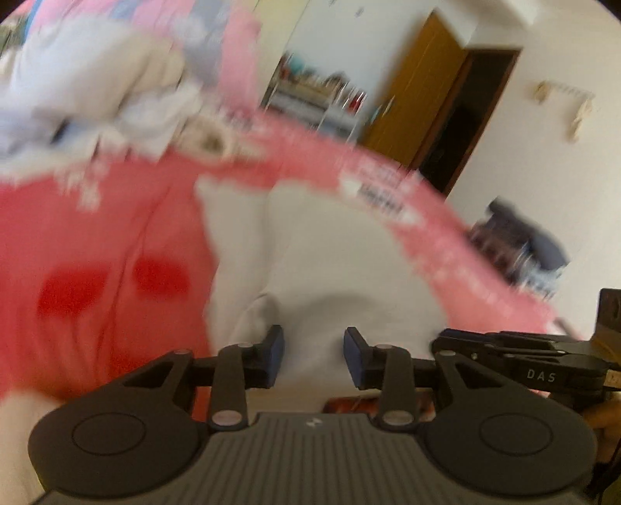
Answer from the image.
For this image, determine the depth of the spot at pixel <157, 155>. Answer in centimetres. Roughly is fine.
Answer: 34
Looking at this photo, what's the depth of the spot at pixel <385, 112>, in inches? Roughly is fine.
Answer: 87
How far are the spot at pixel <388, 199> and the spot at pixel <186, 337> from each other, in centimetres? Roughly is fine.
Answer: 64
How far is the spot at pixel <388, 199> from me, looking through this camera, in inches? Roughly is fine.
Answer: 28
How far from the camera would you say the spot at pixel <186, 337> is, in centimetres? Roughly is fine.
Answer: 15
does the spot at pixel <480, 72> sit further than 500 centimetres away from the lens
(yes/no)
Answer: no
